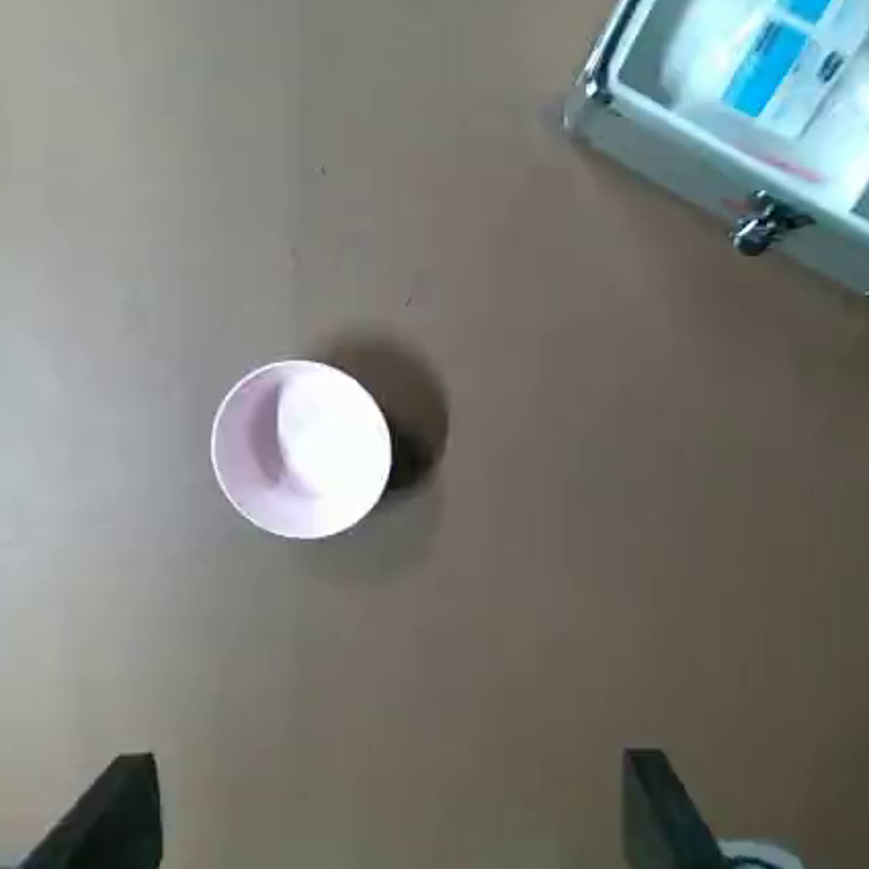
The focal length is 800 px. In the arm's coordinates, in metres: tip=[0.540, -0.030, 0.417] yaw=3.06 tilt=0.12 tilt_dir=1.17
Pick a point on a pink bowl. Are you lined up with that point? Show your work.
Pink bowl: pixel (298, 449)
Where the gripper would land: (453, 424)
Error right in the picture: about -0.110 m
Error up in the picture: about -0.019 m
Picture right, in the arm's axes = (cos(yaw), sin(yaw)) = (cos(3.06), sin(3.06)) = (-0.997, 0.082)
Picture up, in the arm's axes = (-sin(yaw), cos(yaw)) = (-0.082, -0.997)
Move = error right * picture right + error up * picture up = -0.110 * (-0.997, 0.082) + (-0.019) * (-0.082, -0.997) = (0.111, 0.010) m
Target = tip + move = (0.540, -0.030) + (0.111, 0.010) = (0.651, -0.020) m
Length of the move = sqrt(0.111^2 + 0.010^2) = 0.111 m
Lined up (within 0.02 m)? 0.111 >= 0.02, so no
